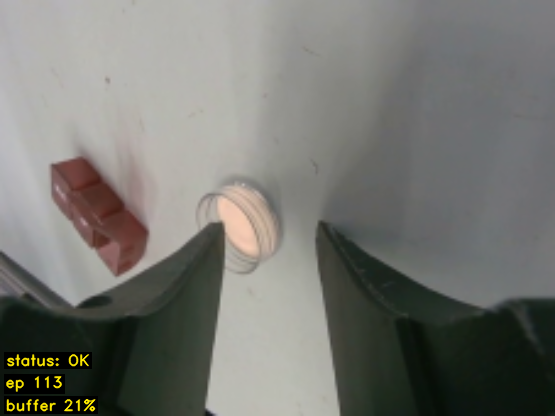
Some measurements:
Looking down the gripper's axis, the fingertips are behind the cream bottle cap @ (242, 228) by 14 mm.
